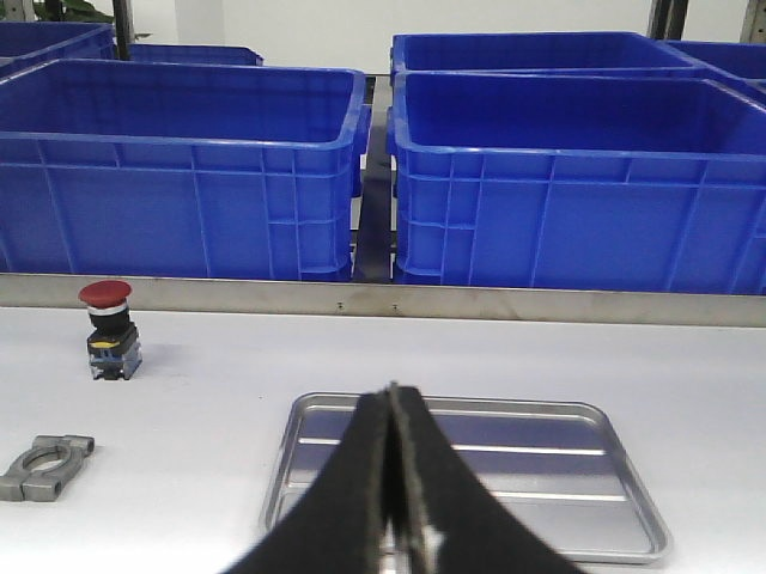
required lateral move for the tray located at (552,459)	Right.
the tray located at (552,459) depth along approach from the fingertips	23.5 centimeters.
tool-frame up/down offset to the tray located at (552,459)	Down: 18.9 centimeters.
